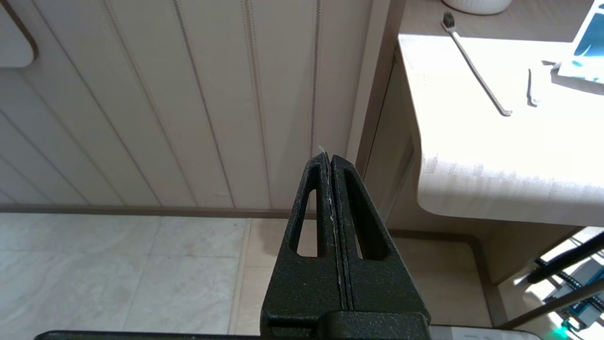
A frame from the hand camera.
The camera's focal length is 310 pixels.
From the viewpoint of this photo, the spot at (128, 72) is 62.7 centimeters away.
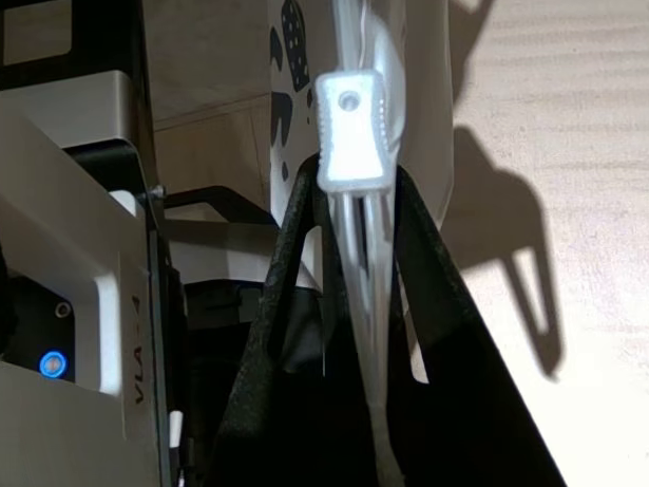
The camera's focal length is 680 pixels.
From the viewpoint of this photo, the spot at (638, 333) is 25.6 centimeters away.
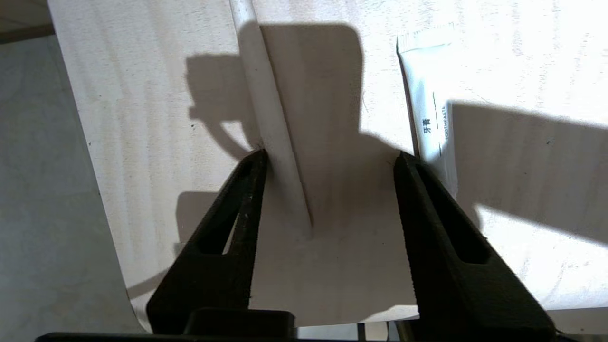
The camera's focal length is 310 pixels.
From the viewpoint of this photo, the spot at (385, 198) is 13.3 centimeters away.
